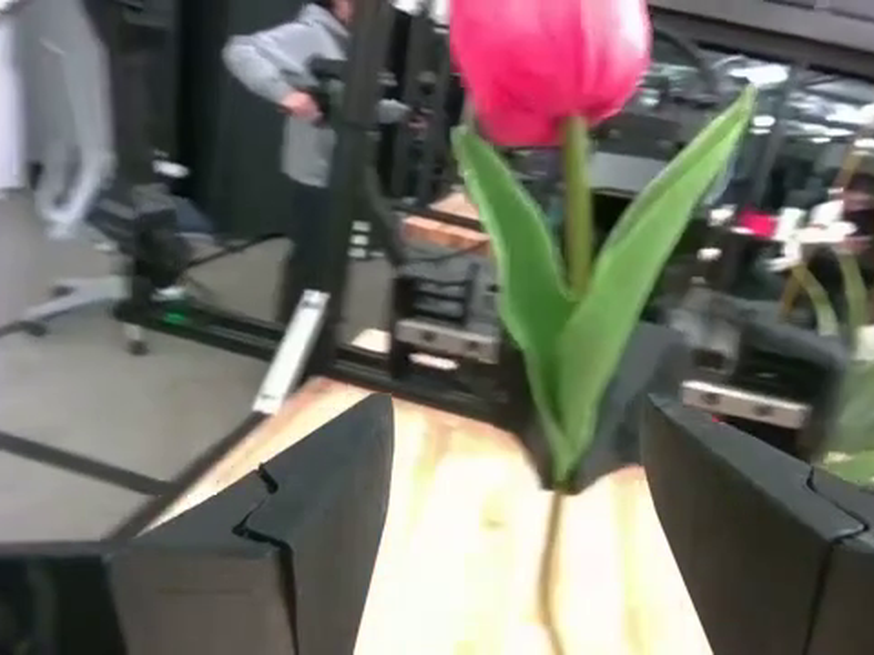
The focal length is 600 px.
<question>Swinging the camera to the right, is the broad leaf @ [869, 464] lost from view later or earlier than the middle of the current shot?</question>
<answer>later</answer>
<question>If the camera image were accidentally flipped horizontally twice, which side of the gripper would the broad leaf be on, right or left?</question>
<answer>right</answer>
